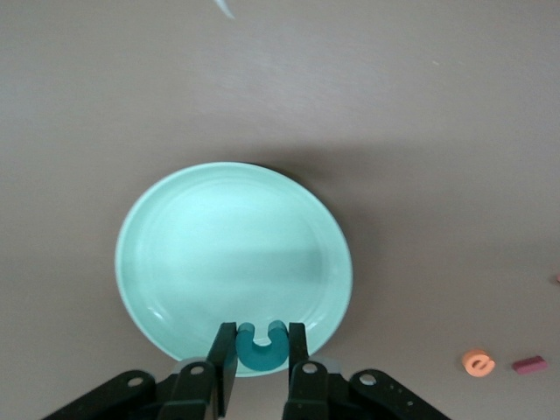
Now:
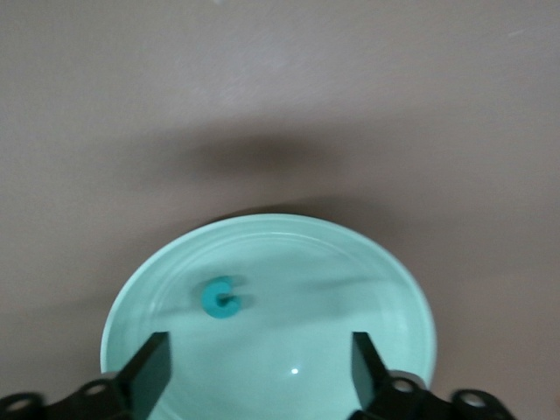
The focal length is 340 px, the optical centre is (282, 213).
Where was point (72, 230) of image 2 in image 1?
[111, 159]
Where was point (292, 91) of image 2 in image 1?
[271, 83]
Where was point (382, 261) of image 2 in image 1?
[317, 209]
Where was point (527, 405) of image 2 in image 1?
[429, 353]
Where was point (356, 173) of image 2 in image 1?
[310, 147]
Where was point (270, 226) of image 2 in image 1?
[242, 173]
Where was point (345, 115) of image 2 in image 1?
[306, 104]
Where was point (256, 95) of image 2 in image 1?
[246, 83]
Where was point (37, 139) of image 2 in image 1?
[99, 94]
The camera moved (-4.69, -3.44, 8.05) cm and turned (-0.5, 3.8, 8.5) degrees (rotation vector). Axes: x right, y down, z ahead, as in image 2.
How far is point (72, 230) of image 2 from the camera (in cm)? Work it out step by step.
In image 1: (111, 159)
Lens distortion: small
Without the rotation = (111, 159) rotated by (0.5, -3.8, -8.5) degrees = (75, 182)
Disparity in y = 182 − 230 = -48 px
Pixels from centre = 182 − 213 = -31 px
Depth = (focal length × move down − pixels from centre × move ahead) / disparity = (340 × (-3.44) − (-31) × 8.05) / (-48) = (-1169.6 − (-249.55)) / (-48) = -920.05 / (-48) = 19.2 cm
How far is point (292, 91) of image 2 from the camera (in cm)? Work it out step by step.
In image 1: (271, 83)
Lens distortion: small
Without the rotation = (271, 83) rotated by (0.5, -3.8, -8.5) degrees = (229, 84)
Disparity in x = 229 − 292 = -63 px
Pixels from centre = 229 − 282 = -53 px
Depth = (focal length × move right − pixels from centre × move ahead) / disparity = (340 × (-4.69) − (-53) × 8.05) / (-63) = (-1594.6 − (-426.65)) / (-63) = -1167.95 / (-63) = 18.5 cm
